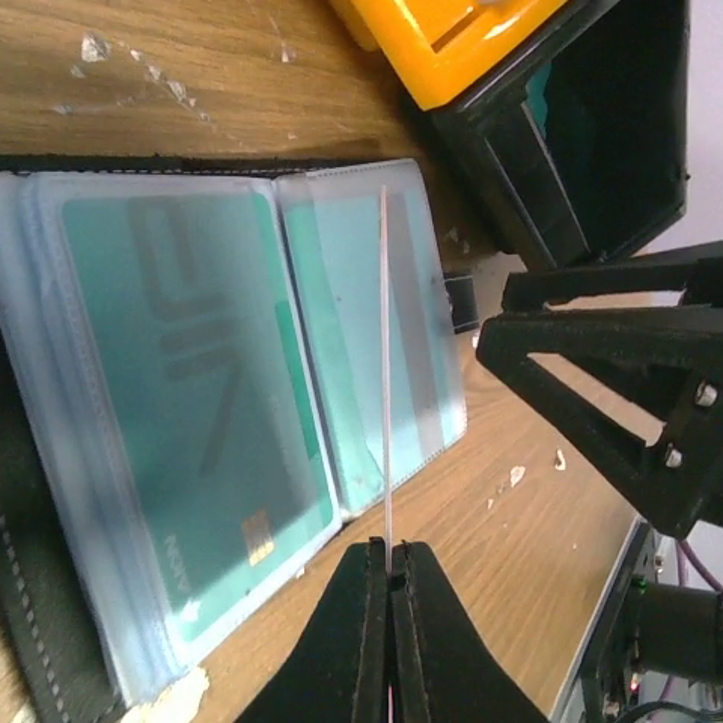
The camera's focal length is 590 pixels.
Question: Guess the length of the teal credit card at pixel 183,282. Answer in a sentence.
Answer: In the real world, the longest dimension of the teal credit card at pixel 183,282 is about 89mm.

